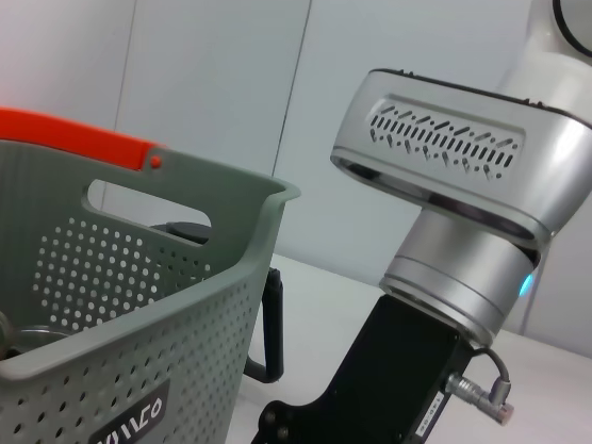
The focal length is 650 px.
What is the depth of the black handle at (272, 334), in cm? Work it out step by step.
Actual size ≈ 7.4 cm
Edges: (261, 381), (283, 293)
Size in pixels = √((283 - 261)² + (381 - 293)²) = 91 px
Depth = focal length × actual size / size in pixels = 650 × 7.4 / 91 = 52.9 cm
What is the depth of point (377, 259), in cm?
89.9
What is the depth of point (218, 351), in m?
0.346
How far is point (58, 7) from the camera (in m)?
0.527
